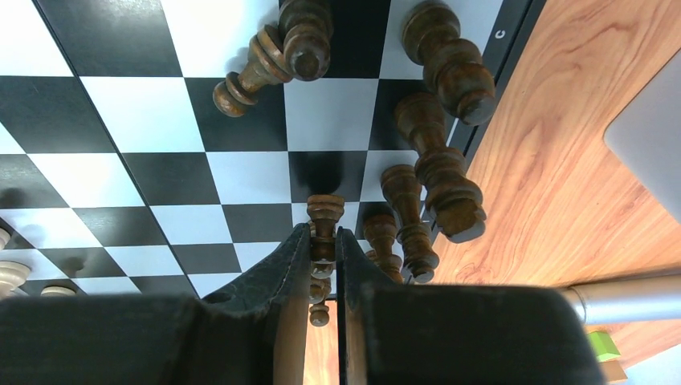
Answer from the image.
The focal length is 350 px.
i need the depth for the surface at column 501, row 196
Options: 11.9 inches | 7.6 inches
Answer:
7.6 inches
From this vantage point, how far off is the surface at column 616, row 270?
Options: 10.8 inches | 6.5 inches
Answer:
10.8 inches
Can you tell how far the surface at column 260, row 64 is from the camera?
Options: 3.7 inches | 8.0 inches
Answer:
3.7 inches
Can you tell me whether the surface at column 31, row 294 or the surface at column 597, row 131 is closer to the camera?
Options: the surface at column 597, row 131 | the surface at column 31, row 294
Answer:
the surface at column 597, row 131
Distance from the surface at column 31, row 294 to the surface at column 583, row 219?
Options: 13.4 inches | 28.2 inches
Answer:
13.4 inches
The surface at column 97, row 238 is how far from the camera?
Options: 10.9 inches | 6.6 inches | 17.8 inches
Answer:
6.6 inches
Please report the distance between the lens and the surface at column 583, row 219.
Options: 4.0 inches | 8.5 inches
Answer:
8.5 inches
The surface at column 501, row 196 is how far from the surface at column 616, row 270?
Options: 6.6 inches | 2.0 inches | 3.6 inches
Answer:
6.6 inches
